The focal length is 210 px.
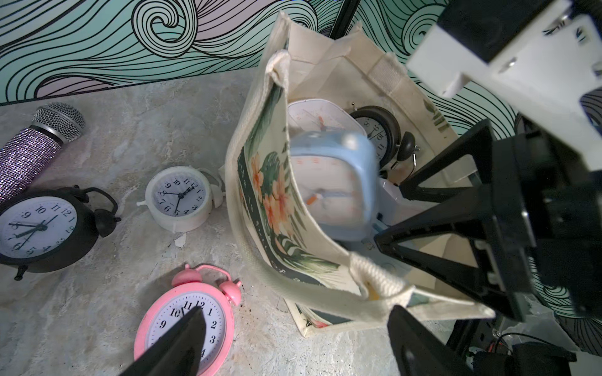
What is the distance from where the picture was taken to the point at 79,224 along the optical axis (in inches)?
10.20

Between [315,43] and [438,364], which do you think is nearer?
[438,364]

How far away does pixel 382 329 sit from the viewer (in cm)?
36.1

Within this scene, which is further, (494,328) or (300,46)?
(494,328)

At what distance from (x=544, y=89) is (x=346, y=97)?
0.213m

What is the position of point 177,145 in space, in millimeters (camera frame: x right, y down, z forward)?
(-217, -79, 383)

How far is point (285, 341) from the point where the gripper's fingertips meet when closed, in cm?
26.3

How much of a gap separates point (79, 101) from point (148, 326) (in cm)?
37.3

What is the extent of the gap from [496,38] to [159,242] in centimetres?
38.4

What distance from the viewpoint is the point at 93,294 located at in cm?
26.3

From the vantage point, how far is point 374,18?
559 mm

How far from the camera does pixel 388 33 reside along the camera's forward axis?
21.62 inches

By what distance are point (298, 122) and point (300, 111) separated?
0.048 ft

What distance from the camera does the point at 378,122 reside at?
0.261 metres

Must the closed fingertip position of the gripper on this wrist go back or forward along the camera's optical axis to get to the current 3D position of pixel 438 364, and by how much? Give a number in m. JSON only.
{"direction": "back", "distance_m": 0.033}

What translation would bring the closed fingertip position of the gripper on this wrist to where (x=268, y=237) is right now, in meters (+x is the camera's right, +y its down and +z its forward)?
(-0.023, -0.016, 0.074)

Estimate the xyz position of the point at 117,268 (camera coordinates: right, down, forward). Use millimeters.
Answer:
(-240, 95, 282)

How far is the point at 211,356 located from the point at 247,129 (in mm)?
259

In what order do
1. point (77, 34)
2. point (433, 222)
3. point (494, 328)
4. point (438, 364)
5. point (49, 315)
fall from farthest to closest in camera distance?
point (494, 328) → point (77, 34) → point (49, 315) → point (433, 222) → point (438, 364)

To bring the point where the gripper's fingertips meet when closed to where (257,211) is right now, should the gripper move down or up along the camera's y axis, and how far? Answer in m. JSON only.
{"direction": "up", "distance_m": 0.035}

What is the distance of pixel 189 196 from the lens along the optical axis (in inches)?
12.63

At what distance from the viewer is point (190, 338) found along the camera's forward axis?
0.079 meters

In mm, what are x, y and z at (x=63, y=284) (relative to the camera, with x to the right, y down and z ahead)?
(-287, 106, 258)

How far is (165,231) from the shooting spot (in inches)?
12.54

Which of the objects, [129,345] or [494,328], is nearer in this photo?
[129,345]

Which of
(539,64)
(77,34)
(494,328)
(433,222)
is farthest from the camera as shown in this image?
(494,328)

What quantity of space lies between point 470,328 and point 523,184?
1.492 feet
